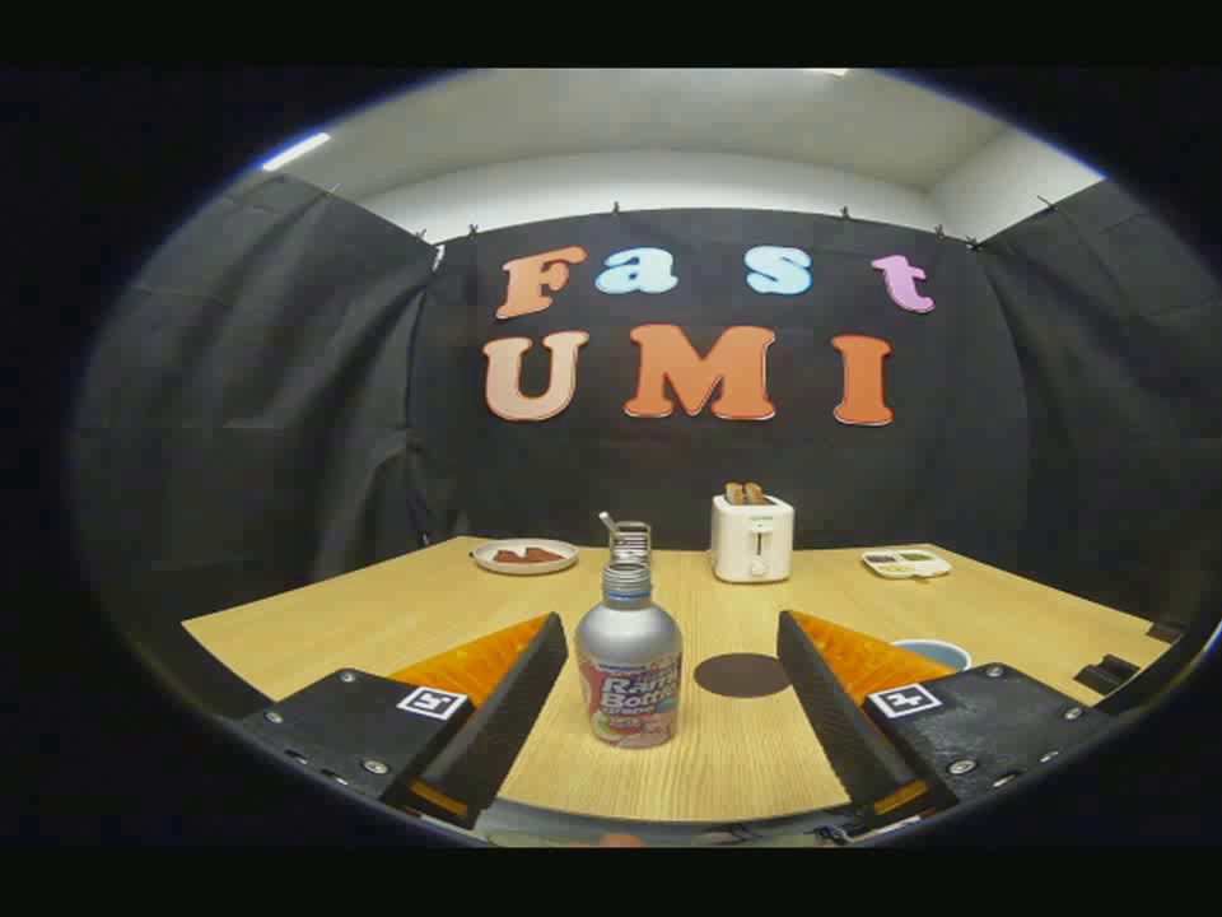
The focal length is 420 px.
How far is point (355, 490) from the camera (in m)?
0.825
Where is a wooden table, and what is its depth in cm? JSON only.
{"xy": [396, 613], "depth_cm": 46.1}
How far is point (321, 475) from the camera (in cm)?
74.0
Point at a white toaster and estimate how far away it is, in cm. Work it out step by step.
Pixel: (752, 536)
Edges: (712, 538), (792, 538)
Size in pixels = 792 - 712 = 80 px
Real size ≈ 12.6 cm
Distance from the camera = focal length × real size / size in pixels = 420 × 12.6 / 80 = 66.2 cm
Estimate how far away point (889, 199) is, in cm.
89.0
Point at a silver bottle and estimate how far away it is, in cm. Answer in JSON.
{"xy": [626, 662], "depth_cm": 21.8}
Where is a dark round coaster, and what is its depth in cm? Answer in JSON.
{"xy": [741, 675], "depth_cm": 35.2}
